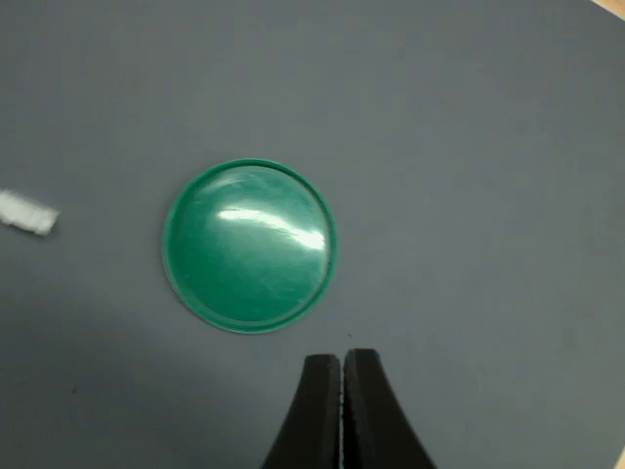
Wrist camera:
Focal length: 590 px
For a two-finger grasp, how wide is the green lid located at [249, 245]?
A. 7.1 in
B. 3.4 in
B
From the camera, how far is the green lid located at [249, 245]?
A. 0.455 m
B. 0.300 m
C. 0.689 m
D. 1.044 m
B
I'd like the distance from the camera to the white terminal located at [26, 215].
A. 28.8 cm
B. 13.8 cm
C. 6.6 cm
A
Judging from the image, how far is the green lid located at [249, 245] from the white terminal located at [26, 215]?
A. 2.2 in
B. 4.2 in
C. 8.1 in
B
